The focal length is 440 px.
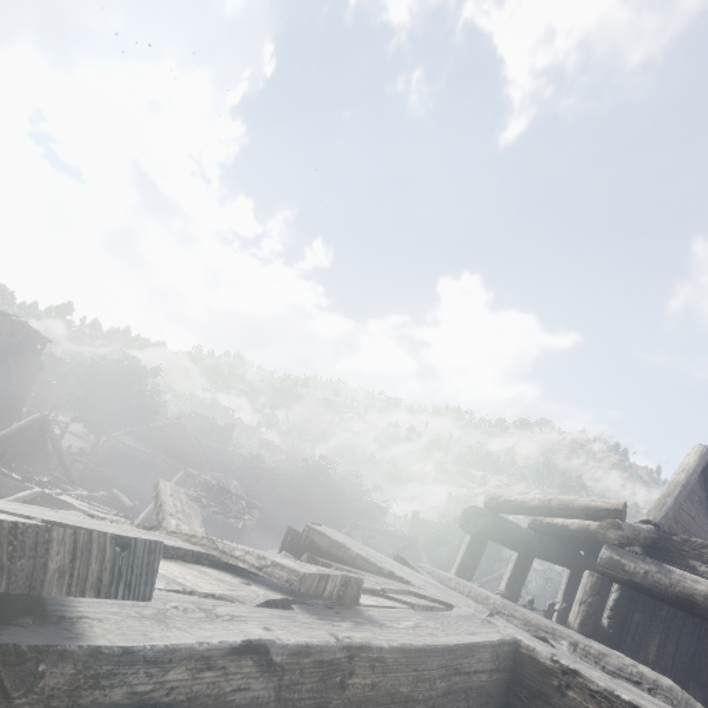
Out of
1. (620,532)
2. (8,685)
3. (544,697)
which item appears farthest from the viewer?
(620,532)

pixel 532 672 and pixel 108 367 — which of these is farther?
pixel 108 367

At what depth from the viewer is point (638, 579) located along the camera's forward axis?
7.43 metres

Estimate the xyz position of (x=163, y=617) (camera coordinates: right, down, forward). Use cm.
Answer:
(-61, 83, 136)

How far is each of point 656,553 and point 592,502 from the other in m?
2.03

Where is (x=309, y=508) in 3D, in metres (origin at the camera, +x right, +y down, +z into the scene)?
(-4.53, 14.78, 42.14)

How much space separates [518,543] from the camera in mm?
10430

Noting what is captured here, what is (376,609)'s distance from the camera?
7.99 ft

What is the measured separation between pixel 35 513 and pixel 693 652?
420 inches

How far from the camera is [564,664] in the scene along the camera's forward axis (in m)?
2.81

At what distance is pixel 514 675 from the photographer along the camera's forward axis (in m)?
2.95

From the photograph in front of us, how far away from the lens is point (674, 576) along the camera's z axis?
7.22 meters

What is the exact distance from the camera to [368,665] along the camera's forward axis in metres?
1.84

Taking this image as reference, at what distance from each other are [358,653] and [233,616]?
0.56m

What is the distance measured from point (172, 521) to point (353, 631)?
2655mm

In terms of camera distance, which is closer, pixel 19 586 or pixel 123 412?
pixel 19 586

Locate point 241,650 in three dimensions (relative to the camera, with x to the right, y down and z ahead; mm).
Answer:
(-363, 937, 1392)

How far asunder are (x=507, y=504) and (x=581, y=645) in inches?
194

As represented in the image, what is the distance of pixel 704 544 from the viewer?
8931 mm

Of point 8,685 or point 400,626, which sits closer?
point 8,685

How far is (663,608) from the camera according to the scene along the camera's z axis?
8.89m

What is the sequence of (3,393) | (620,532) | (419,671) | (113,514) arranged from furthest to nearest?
(3,393)
(113,514)
(620,532)
(419,671)

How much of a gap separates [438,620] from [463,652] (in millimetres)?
285
